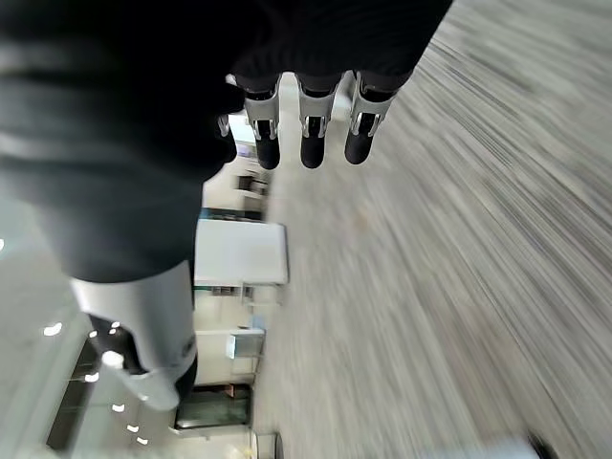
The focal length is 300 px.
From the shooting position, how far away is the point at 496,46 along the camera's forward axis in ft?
2.947

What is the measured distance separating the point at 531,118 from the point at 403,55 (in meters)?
0.978

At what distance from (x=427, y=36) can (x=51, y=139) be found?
7.4 centimetres

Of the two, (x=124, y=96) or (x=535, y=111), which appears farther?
(x=535, y=111)

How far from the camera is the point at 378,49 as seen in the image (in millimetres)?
65

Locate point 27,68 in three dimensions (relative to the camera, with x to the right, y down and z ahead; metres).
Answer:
(-0.035, -0.023, 0.040)

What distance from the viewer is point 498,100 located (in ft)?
2.885

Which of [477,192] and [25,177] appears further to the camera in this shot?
[477,192]

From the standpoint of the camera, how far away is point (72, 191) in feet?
0.162

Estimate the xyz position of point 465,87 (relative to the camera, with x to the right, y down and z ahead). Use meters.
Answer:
(0.575, -0.519, 1.010)

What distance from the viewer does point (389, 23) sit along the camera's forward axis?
6.0cm

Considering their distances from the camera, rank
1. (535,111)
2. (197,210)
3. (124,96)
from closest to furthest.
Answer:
1. (124,96)
2. (197,210)
3. (535,111)

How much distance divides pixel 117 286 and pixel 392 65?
3.00 inches

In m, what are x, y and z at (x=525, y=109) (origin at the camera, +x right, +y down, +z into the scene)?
(0.618, -0.356, 0.803)

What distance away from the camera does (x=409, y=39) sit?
2.51 inches

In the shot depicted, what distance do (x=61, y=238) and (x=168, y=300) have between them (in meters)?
0.024

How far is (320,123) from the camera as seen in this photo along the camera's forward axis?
0.161 m

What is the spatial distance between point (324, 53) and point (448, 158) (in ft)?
3.829

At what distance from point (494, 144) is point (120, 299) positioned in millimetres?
1070

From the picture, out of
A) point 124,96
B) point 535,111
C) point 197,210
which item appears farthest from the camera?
point 535,111

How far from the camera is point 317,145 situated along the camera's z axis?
17.5cm

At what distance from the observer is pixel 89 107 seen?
0.144 ft
